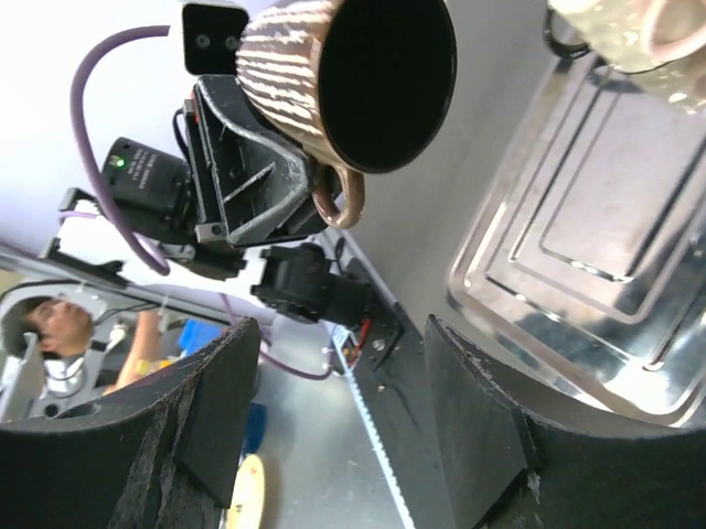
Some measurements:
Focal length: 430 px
**Work out the vector from the gripper's fingertips to the mug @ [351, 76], giving x, y, z in centimetres along the camera axes x right, y up, z backward.**
[0.3, 10.5, -4.2]

**x, y, z in centimetres of the handle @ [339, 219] relative to the camera (x right, y up, z backward)?**
[-0.6, 2.0, -18.1]

